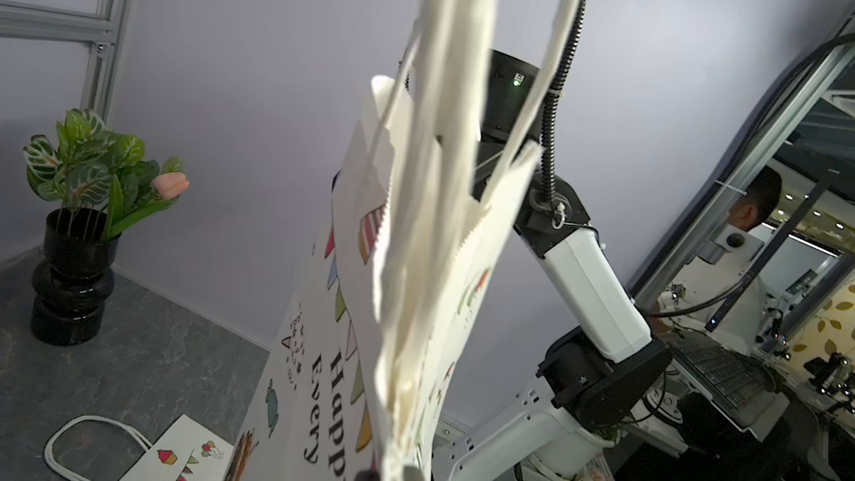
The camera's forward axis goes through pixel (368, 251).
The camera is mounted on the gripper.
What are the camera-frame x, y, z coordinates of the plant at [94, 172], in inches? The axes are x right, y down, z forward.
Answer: -15.3, -4.0, 23.1
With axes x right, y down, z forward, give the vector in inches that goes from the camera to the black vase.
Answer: -17.2, 1.5, 24.2
